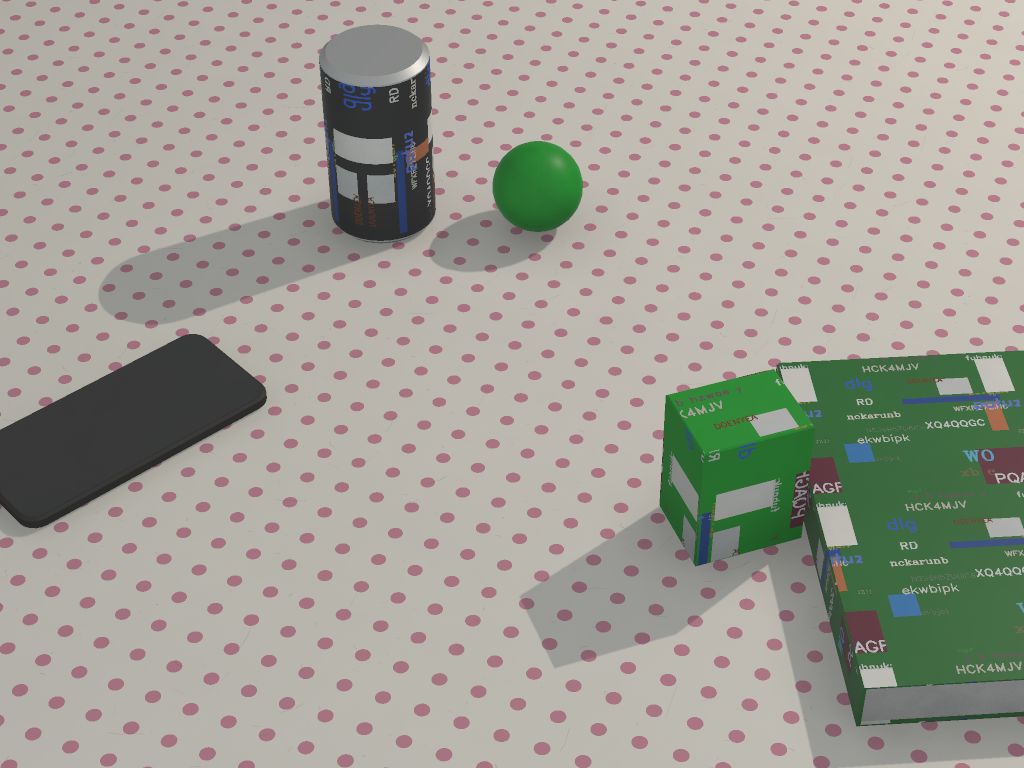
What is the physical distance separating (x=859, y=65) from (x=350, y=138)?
1.325 feet

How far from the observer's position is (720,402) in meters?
1.014

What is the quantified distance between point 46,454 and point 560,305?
31.5 centimetres

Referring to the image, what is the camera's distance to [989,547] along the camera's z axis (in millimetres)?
1008

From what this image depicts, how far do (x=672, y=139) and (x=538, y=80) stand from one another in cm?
11.5

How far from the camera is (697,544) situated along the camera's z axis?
3.367 ft

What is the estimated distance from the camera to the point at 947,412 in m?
1.085

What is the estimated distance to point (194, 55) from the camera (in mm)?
1418

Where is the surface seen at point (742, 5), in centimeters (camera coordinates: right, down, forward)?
(16.9, -27.7, 146.4)

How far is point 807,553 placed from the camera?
1.045m

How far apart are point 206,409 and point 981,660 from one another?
0.445m

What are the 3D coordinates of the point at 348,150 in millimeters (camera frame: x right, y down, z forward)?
(-98, -141, 1204)

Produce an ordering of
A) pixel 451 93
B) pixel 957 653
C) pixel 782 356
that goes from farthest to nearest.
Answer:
pixel 451 93
pixel 782 356
pixel 957 653

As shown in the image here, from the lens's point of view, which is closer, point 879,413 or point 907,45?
point 879,413

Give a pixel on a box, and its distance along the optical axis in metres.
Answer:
(735, 466), 0.998 metres

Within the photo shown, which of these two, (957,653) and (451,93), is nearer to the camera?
(957,653)

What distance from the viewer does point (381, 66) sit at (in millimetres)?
1177

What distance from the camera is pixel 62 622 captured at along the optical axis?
3.320 feet

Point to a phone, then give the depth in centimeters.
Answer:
(120, 427), 111.0 centimeters
